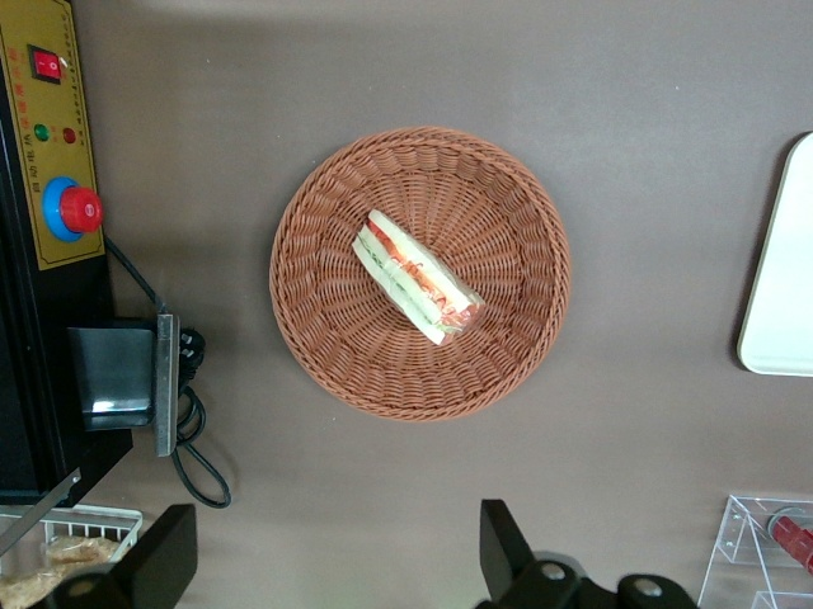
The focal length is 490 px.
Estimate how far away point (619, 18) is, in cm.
47.0
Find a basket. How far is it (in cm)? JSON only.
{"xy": [508, 204], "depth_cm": 49.1}
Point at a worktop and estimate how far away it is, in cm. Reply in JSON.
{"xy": [382, 65], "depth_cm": 48.0}
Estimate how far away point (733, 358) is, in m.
0.567
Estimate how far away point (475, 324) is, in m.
0.542
